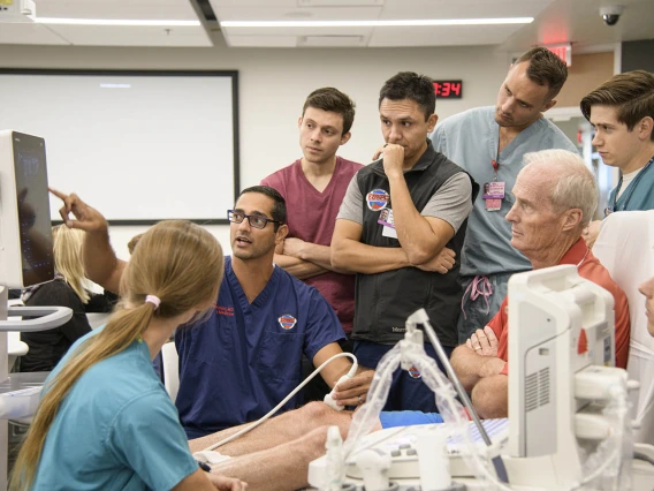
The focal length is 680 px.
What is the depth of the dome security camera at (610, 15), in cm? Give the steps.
Edges: (599, 10), (622, 10)
Actual span ≈ 18.5 cm
Span in pixels = 622 - 599 = 23 px
Depth = focal length × actual span / span in pixels = 680 × 18.5 / 23 = 547.0 cm
